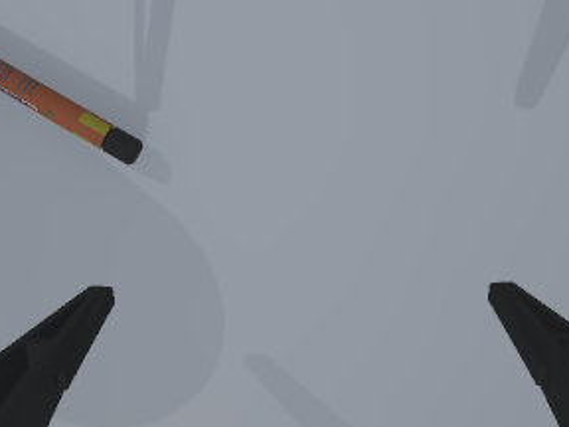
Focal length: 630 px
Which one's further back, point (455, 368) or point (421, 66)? Point (455, 368).
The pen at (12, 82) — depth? Approximately 14.8 cm.
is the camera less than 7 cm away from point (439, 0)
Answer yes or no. No.
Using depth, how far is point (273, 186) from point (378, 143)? Approximately 2.9 cm.
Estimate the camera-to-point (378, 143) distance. Approximately 15.8 cm.
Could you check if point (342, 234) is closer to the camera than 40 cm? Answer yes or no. Yes.
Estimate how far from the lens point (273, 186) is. Approximately 16.3 cm.
